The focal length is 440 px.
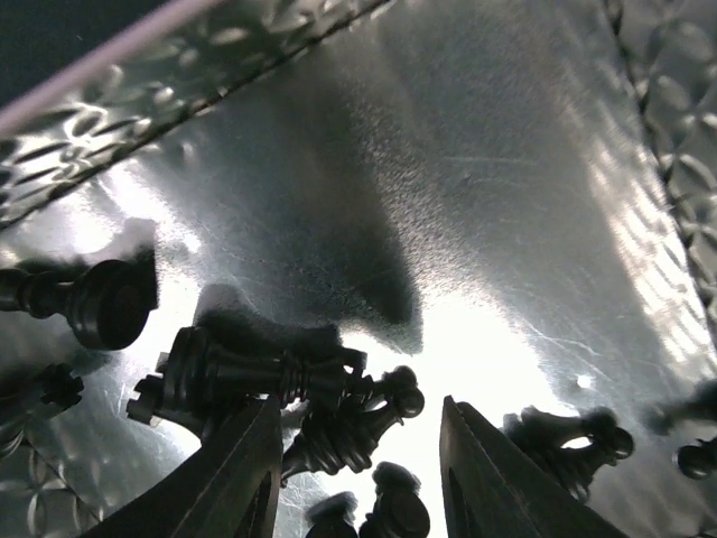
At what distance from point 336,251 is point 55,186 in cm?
6.1

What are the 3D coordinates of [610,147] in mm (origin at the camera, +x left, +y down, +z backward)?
(-57, -29, -100)

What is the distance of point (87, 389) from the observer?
112 mm

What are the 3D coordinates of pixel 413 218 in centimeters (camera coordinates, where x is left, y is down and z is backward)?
(-1.3, -1.3, -10.3)

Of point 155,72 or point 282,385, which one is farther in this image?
point 282,385

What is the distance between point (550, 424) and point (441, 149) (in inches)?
3.14

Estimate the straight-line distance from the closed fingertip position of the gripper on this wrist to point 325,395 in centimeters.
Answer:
1.2

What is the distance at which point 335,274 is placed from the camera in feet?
0.349

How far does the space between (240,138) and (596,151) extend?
0.081 m

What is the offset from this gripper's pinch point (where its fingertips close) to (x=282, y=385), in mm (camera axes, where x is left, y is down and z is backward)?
(18, -7, -5)

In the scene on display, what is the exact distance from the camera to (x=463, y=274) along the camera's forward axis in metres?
0.107

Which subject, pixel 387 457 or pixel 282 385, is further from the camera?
pixel 387 457

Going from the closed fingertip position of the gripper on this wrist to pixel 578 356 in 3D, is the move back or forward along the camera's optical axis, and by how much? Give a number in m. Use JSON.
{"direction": "forward", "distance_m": 0.019}

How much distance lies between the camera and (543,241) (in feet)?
0.346

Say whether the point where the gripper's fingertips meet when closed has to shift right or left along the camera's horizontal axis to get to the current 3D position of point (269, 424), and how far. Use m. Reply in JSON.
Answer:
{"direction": "left", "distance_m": 0.020}

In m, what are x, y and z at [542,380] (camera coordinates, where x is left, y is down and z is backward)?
(-0.048, 0.029, -0.116)

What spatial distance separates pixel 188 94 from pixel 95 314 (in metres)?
0.047

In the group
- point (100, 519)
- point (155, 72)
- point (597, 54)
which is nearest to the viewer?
point (155, 72)

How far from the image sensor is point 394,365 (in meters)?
0.114

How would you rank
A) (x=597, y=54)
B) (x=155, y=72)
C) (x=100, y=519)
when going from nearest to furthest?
(x=155, y=72), (x=597, y=54), (x=100, y=519)

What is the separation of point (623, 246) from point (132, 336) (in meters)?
0.117

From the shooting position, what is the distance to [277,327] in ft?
0.361

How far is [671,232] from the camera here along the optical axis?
0.346 ft

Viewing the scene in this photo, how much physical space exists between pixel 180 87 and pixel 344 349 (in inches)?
2.70

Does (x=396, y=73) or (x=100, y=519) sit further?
(x=100, y=519)

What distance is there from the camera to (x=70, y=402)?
0.099 metres

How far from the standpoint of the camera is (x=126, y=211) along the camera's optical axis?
0.100 m
